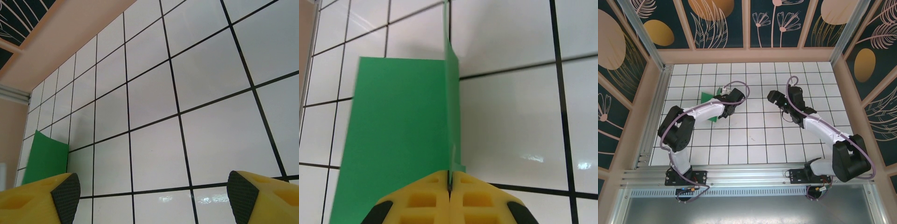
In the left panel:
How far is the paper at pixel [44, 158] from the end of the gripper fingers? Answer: around 36.4 cm
